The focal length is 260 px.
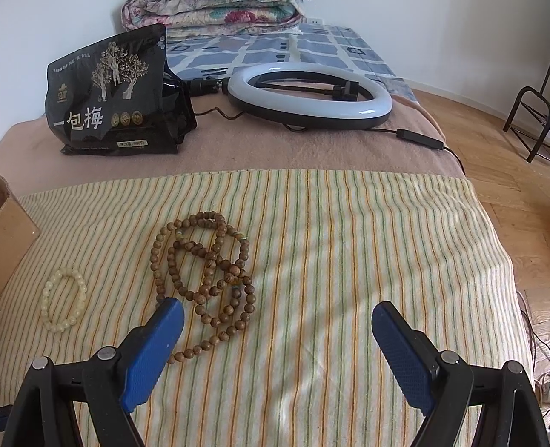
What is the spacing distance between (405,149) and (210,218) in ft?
0.807

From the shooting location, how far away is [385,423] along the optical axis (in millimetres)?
117

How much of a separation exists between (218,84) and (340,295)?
373 millimetres

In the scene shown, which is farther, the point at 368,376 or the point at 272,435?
the point at 368,376

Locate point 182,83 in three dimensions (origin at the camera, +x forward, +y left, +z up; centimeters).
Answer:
(26.1, 10.8, 16.4)

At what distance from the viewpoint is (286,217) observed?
0.707 feet

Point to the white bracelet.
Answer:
(47, 307)

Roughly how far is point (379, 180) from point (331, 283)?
125mm

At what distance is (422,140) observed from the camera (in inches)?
11.73

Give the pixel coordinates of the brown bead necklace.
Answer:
(210, 273)

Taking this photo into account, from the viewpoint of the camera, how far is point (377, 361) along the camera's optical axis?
0.143 meters

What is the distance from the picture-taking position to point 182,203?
0.743 feet

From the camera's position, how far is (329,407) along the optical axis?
0.127 m

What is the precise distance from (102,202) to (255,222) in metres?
0.168

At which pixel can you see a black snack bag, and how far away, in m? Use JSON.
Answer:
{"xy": [112, 103], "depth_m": 0.247}

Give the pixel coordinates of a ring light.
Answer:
(307,98)

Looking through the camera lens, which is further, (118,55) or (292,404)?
(118,55)

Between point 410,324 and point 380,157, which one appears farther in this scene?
point 380,157

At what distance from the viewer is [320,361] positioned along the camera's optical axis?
0.145 m

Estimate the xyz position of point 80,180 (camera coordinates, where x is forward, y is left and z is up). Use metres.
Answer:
(0.262, 0.245, 0.055)

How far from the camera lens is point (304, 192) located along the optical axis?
233mm
